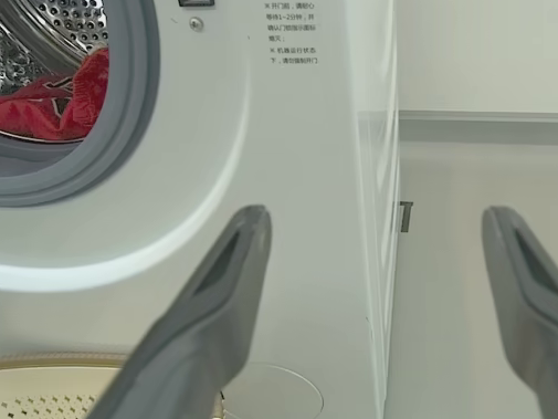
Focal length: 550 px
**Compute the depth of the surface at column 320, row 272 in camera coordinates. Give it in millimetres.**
414 millimetres

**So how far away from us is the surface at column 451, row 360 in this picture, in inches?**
24.2 inches

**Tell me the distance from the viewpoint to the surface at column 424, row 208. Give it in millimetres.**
872 millimetres

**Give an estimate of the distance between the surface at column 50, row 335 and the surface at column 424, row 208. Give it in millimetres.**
584 millimetres

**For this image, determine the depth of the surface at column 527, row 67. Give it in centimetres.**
87.3 centimetres

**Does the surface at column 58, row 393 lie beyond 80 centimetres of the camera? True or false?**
false

